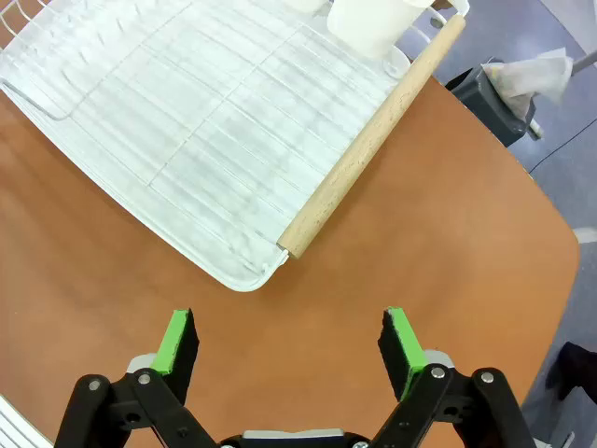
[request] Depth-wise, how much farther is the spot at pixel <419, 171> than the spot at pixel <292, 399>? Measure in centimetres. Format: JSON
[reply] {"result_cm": 5.2}
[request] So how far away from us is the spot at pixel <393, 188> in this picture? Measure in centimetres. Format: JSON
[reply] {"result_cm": 32.8}
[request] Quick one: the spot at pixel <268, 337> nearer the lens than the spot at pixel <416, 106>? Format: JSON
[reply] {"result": true}
